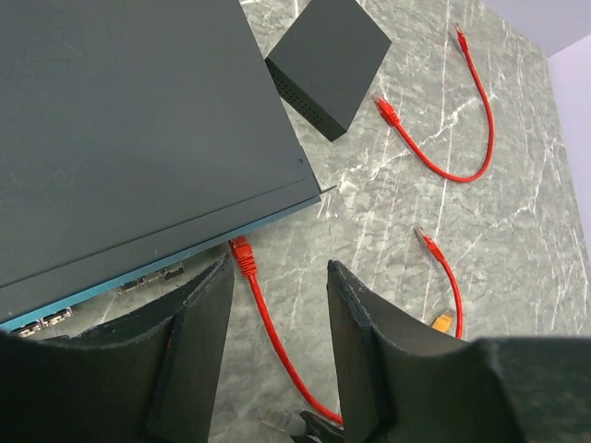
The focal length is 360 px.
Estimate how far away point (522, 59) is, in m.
0.69
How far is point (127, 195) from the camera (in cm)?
20.9
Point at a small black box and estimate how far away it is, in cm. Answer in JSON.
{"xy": [323, 65], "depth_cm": 34.6}
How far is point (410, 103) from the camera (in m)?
0.45
